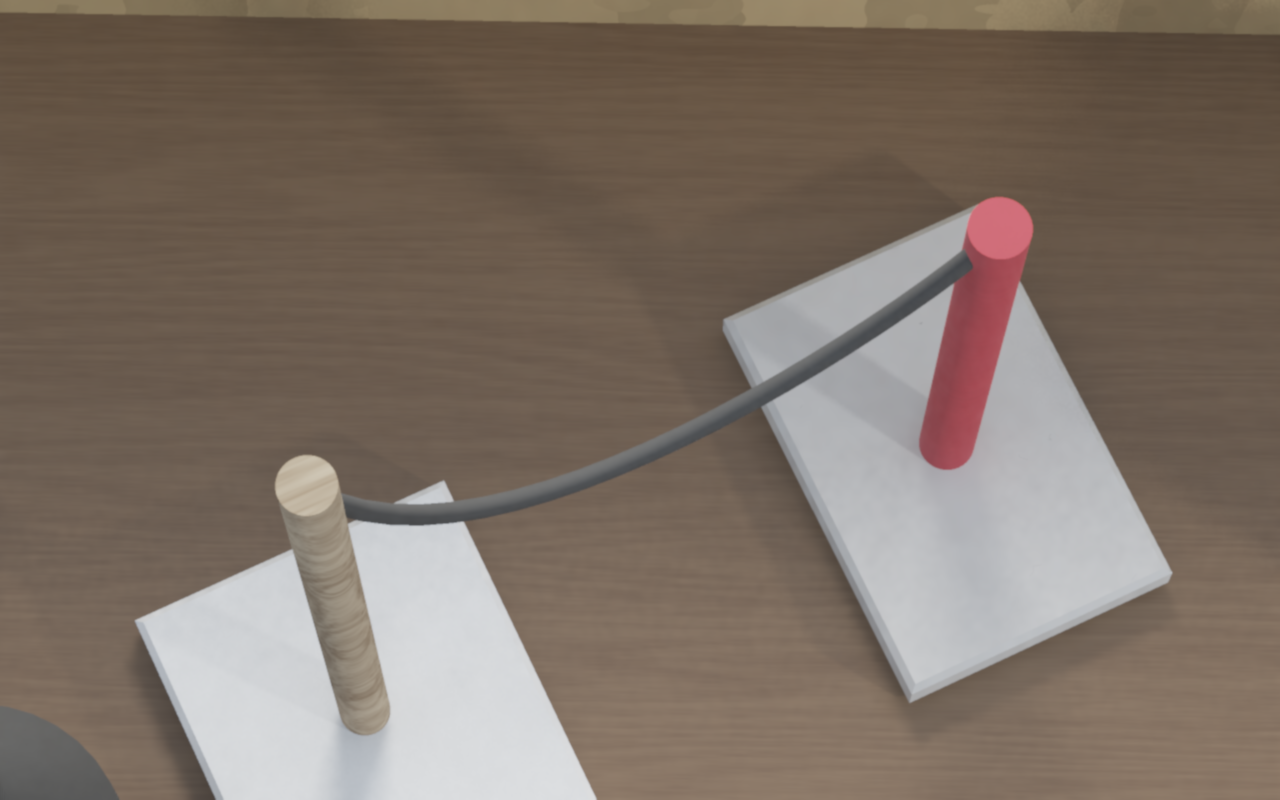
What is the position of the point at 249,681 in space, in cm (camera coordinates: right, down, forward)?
(-11.1, 8.0, 128.8)

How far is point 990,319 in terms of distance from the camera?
1166 mm

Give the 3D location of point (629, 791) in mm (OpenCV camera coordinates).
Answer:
(-3, 112, 1294)

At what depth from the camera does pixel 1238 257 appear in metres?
1.34

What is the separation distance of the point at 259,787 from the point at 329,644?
114mm

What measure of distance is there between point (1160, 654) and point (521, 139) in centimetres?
24.3

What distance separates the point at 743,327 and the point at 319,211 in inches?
5.22

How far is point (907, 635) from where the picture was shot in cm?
129.2

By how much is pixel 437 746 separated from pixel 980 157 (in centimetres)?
24.2

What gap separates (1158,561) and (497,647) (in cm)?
19.1

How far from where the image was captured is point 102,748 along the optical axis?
1.30 meters

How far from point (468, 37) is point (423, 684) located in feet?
0.67

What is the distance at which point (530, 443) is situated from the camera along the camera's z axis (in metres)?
1.32

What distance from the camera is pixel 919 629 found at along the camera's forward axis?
1.29 m

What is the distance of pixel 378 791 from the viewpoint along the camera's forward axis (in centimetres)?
127.9

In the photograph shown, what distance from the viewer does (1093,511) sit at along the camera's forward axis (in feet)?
4.27

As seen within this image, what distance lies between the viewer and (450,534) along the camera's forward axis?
4.265 ft

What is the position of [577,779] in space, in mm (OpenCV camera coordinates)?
(-18, 107, 1280)
